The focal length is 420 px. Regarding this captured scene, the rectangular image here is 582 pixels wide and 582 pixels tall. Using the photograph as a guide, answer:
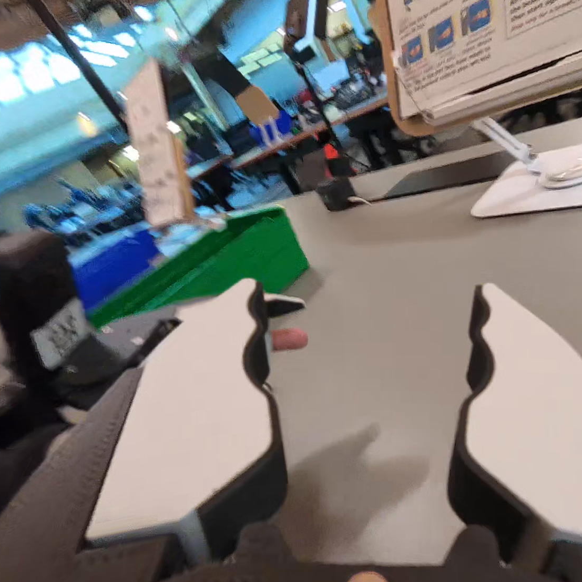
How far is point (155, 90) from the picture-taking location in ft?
4.376

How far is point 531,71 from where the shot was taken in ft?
1.171

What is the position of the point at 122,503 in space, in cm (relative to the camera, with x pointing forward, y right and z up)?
(6.9, -2.4, -3.3)

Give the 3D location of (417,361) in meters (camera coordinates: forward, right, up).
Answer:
(0.347, 0.112, -0.062)

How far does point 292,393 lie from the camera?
16.39 inches

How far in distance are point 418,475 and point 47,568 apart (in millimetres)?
239

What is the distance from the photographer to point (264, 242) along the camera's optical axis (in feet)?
2.067

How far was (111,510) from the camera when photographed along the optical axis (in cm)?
6.8

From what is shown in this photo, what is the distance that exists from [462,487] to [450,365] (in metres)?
0.272

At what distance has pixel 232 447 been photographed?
76 millimetres

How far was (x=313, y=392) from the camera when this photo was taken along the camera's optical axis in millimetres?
397

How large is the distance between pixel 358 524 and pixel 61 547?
0.231m

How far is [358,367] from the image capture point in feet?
1.277

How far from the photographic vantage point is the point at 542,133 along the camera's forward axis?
0.620 m

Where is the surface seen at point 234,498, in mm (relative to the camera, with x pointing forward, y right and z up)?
(68, -8, -33)
